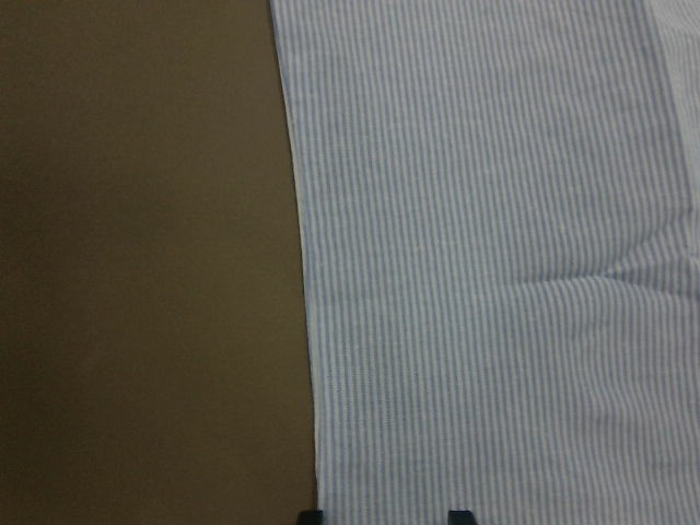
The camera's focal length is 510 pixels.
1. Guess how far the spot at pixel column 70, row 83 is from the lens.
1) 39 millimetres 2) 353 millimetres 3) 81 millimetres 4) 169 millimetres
4
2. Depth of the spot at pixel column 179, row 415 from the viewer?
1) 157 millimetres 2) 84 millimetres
1
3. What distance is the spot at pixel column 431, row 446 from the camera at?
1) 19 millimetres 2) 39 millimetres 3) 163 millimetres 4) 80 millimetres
3
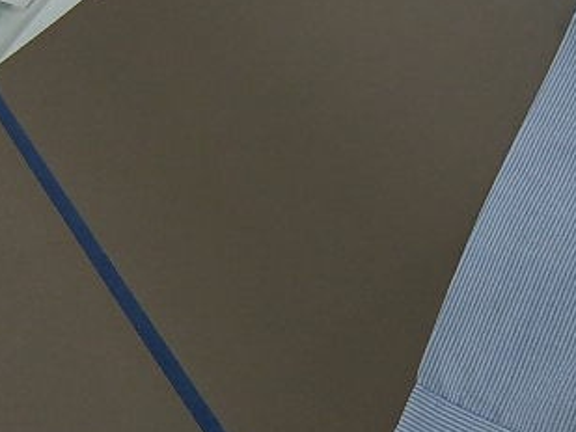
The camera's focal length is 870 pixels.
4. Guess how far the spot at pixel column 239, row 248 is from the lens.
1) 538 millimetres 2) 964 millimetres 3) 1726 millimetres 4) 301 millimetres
1
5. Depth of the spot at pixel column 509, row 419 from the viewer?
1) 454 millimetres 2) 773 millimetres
1
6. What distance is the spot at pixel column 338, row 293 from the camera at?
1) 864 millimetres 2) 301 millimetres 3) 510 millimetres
3
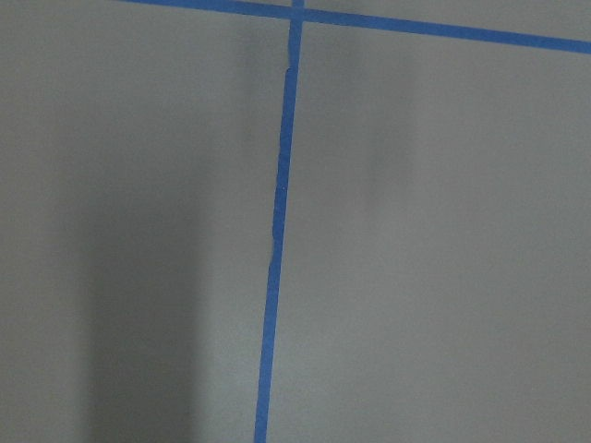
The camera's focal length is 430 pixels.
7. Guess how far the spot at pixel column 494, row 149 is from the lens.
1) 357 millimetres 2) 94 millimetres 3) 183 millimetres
1
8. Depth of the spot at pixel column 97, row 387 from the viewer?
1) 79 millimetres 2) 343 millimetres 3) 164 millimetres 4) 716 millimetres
2
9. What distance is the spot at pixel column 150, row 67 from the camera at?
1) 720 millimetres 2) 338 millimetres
2
